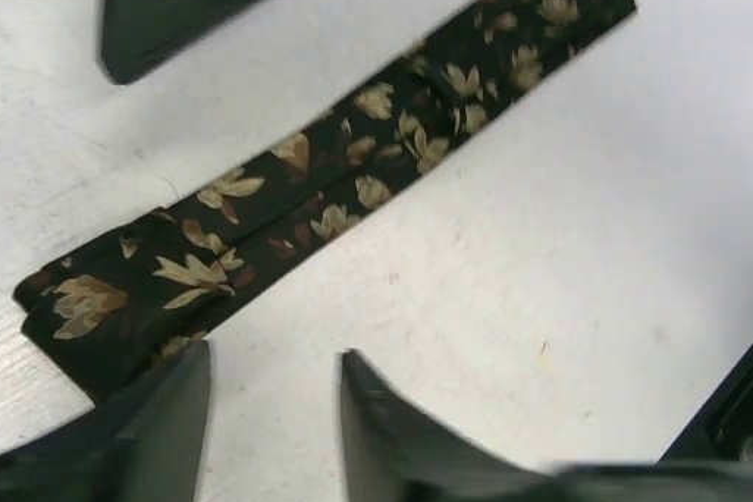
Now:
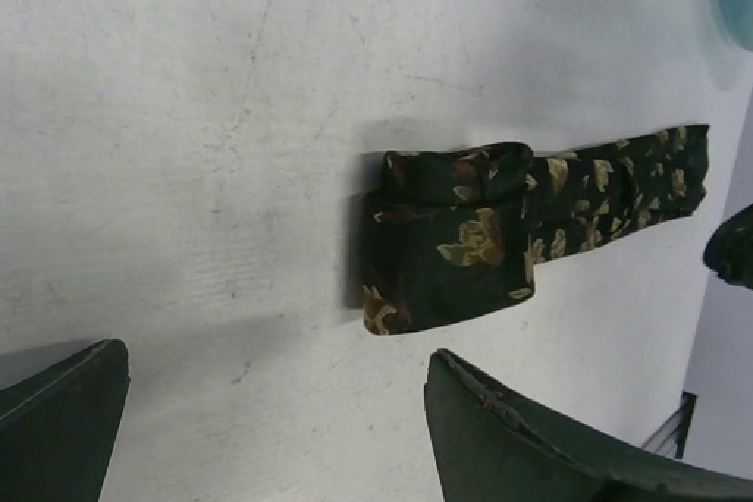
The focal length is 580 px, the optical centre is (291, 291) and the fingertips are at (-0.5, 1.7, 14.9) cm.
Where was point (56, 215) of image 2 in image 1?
out of view
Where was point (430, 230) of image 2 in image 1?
[38, 331]
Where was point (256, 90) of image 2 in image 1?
out of view
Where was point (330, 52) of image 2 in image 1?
out of view
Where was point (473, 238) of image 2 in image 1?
[79, 307]
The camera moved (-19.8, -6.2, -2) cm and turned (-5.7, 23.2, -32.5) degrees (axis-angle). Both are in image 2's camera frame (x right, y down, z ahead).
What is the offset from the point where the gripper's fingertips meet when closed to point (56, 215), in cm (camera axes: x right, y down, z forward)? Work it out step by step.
In image 1: out of view, so can't triangulate
Estimated depth ≈ 13.4 cm
Right of the camera = (x − centre x) × depth / focal length = (56 − 291) × 13.4 / 580 = -5.4 cm
Down from the camera = (y − centre y) × depth / focal length = (215 − 291) × 13.4 / 580 = -1.8 cm
Offset = (right, down, depth) − fingertips = (-5.4, -1.8, 13.4) − (-0.5, 1.7, 14.9) = (-4.9, -3.5, -1.5) cm
Is that point where the fingertips would close? no
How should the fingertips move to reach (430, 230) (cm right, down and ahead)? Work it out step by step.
In image 1: (38, 331)
Lens distortion: small
With the camera's turn undone = (38, 331) rotated by (5.7, -23.2, 32.5) degrees = (-270, 7)
Parallax in x = -270 − 430 = -700 px
Pixels from centre = -270 − 291 = -561 px
Depth = (focal length × move right − pixels from centre × move ahead) / parallax = (580 × (-19.8) − (-561) × (-2)) / (-700) = (-11484 − 1122) / (-700) = -12606 / (-700) = 18.0 cm
Right of the camera = (x − centre x) × depth / focal length = (430 − 291) × 18.0 / 580 = 4.3 cm
Down from the camera = (y − centre y) × depth / focal length = (230 − 291) × 18.0 / 580 = -1.9 cm
Offset = (right, down, depth) − fingertips = (4.3, -1.9, 18.0) − (-0.5, 1.7, 14.9) = (4.8, -3.6, 3.1) cm
Is that point where the fingertips would close? no
